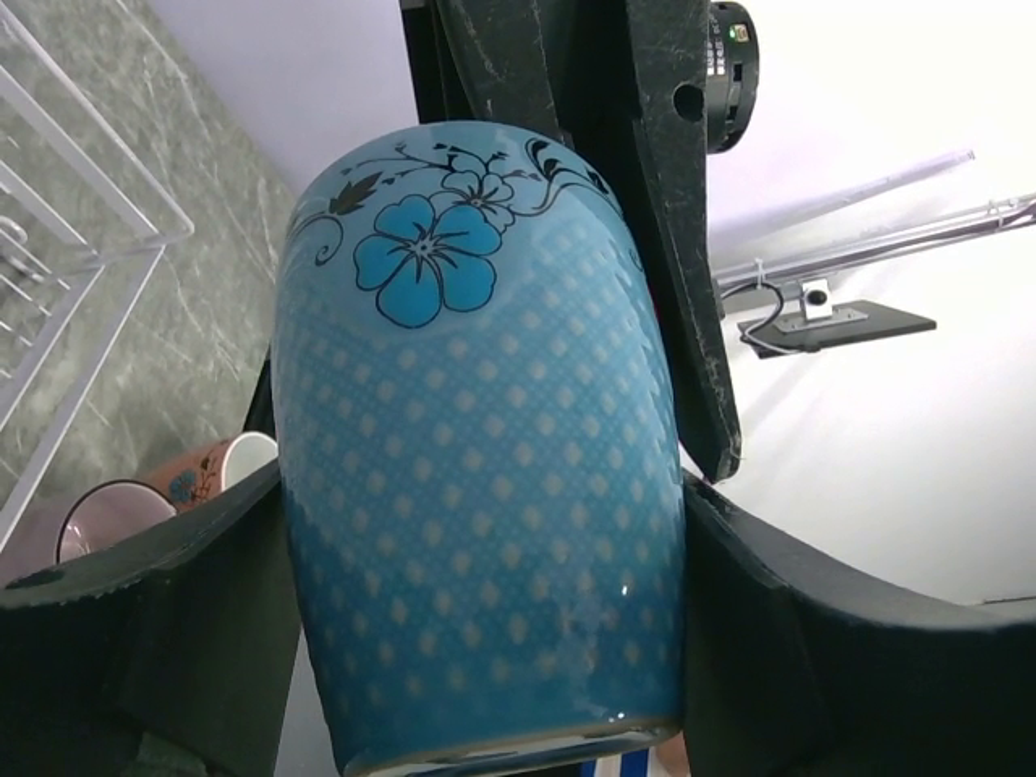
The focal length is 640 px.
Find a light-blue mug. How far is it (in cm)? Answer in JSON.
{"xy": [473, 392], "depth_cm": 9.4}
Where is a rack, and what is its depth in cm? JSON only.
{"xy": [73, 222], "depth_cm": 48.4}
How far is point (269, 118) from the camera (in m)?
0.74
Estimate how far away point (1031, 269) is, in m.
1.00
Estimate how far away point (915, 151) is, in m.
0.84
